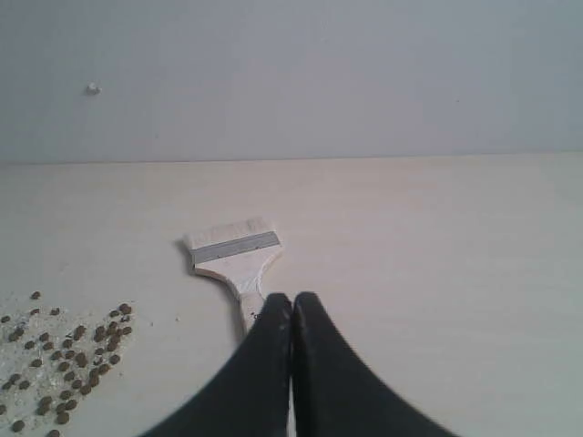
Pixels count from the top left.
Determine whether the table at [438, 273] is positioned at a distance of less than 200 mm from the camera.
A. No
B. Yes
A. No
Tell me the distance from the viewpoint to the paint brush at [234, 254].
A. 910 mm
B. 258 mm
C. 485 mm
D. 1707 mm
C. 485 mm
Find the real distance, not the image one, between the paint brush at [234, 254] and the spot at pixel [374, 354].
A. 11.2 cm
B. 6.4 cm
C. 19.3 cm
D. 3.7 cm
C. 19.3 cm
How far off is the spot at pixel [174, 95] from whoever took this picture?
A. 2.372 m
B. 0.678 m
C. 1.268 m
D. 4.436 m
B. 0.678 m
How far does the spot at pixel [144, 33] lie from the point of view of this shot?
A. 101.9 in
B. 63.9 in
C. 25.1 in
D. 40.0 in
C. 25.1 in
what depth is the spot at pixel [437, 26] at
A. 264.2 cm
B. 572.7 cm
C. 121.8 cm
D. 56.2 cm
D. 56.2 cm
